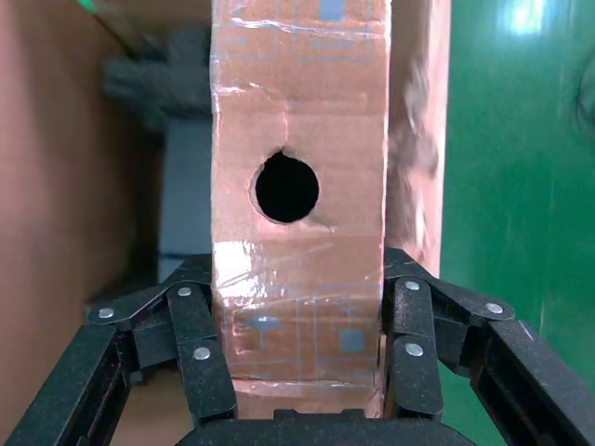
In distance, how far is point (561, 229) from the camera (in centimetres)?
47.7

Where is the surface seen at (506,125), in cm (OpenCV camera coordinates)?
(22.8, -10.6, 45.9)

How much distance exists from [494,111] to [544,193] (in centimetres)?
10.9

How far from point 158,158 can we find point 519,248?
41.7 centimetres

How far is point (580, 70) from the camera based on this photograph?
45.7 cm

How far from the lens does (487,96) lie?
454 mm

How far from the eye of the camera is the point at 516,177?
18.36 inches

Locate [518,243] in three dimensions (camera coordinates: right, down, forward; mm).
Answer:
(250, 24, 475)

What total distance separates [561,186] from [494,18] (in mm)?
199

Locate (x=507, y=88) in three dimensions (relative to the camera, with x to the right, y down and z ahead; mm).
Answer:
(227, -146, 454)

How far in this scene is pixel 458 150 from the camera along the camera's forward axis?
0.46 m

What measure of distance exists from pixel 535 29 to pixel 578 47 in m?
0.05

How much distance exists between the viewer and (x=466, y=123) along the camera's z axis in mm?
455

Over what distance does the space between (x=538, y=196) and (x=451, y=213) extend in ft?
0.33

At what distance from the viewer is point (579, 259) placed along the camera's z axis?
1.584ft

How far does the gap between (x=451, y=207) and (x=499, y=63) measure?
16.2cm

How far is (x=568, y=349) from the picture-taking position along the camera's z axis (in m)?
0.49

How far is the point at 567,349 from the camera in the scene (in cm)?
49.5
